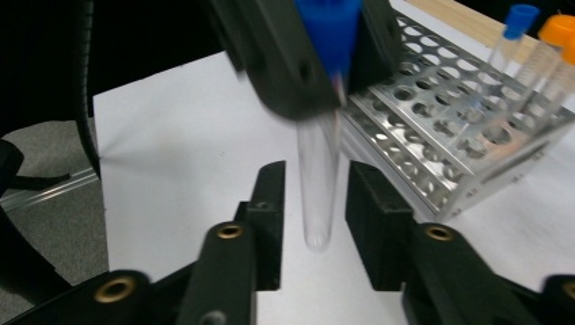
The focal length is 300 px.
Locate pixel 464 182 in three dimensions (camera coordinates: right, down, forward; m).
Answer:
(0.123, 0.013, 0.202)

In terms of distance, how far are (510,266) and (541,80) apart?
140 mm

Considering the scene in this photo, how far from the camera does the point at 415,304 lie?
66 millimetres

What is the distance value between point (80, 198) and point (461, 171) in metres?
1.389

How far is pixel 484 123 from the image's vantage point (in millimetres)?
215

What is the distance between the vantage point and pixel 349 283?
0.229 m

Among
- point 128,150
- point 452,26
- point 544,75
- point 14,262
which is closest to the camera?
point 544,75

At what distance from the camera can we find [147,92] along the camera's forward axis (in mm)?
407

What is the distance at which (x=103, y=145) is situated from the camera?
0.354m

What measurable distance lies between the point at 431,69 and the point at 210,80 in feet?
0.917

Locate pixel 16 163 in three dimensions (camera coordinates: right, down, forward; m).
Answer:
(-0.292, 0.000, 0.316)

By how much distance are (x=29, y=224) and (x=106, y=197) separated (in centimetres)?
119.1

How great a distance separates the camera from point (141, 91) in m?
0.411

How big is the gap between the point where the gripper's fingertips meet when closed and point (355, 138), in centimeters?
21.7

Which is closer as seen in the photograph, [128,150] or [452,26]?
[128,150]

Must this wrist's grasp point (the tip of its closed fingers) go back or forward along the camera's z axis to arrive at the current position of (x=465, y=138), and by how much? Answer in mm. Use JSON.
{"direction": "forward", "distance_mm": 97}

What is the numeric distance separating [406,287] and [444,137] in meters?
0.171

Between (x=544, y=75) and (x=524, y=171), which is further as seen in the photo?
(x=524, y=171)

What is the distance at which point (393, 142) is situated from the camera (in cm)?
27.9

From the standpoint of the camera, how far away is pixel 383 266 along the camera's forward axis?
2.99 inches

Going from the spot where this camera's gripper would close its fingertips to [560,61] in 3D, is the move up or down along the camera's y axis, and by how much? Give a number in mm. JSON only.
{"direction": "up", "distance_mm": 73}

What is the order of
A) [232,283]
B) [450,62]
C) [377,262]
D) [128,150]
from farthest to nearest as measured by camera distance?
[128,150] > [450,62] > [377,262] > [232,283]

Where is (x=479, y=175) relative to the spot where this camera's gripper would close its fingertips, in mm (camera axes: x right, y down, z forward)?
(121, 0, 85)

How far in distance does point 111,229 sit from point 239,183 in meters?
0.130

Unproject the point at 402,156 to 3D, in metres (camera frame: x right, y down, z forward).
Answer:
(0.107, -0.007, 0.273)

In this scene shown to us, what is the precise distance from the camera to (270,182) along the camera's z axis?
9.1 centimetres
